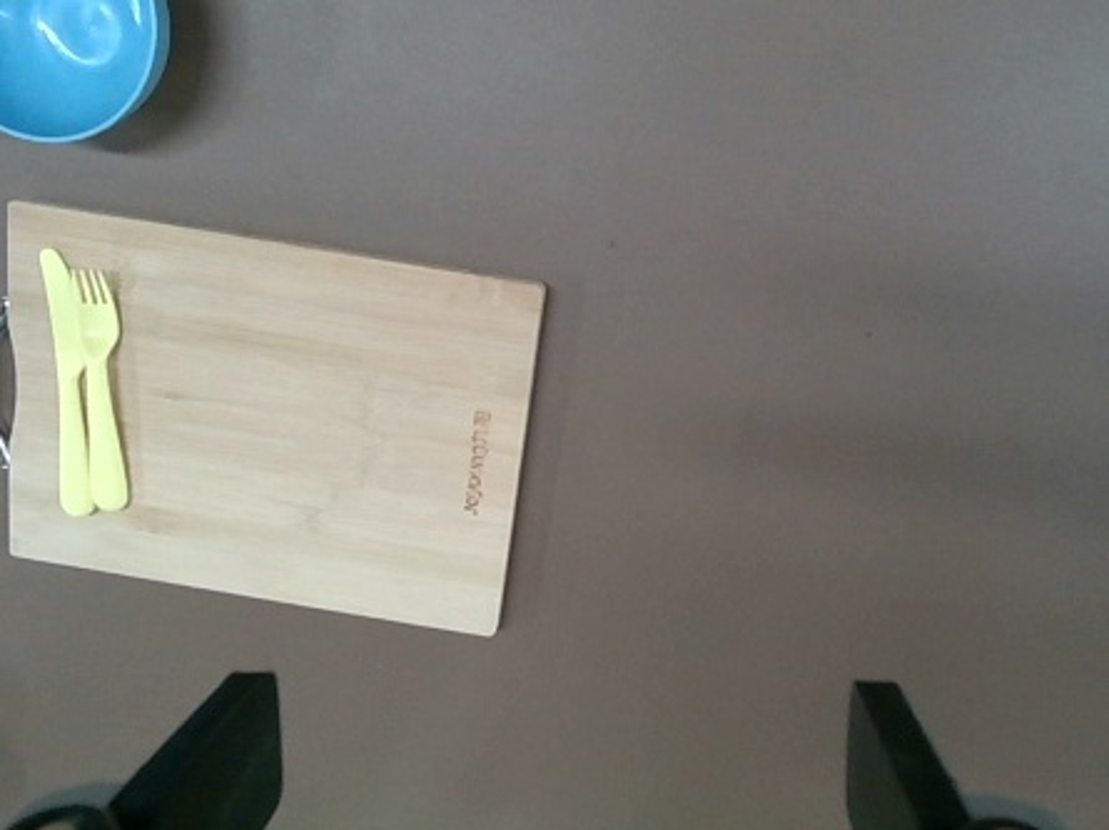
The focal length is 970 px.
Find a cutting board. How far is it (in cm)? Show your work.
Pixel: (322, 402)
Endpoints: (16, 380), (518, 460)
Size in the image = sqrt((518 - 16)**2 + (460 - 380)**2) = 508 px
Actual size ~ 32.5 cm
Depth = focal length * actual size / size in the image = 970 * 32.5 / 508 = 62.1 cm
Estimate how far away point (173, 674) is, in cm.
66.8
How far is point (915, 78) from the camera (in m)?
0.563
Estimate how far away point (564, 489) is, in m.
0.628
